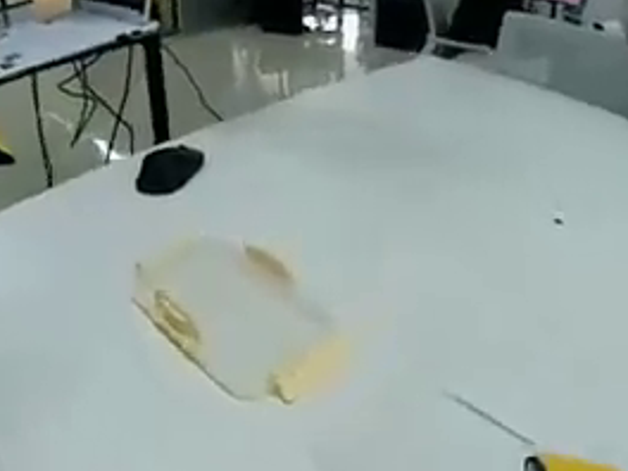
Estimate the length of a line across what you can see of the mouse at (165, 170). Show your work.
Actual span ~ 8.0 cm
Endpoints: (139, 175), (202, 164)
Span in the image = sqrt((202 - 139)**2 + (175 - 164)**2) = 64 px
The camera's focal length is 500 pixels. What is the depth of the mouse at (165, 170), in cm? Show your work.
Depth = focal length * actual span / span in the image = 500 * 8.0 / 64 = 62.5 cm
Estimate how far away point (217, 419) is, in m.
0.32
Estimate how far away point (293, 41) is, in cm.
452.7
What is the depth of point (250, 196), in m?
0.57
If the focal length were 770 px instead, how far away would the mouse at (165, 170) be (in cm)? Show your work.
Depth = focal length * actual span / span in the image = 770 * 8.0 / 64 = 96.2 cm
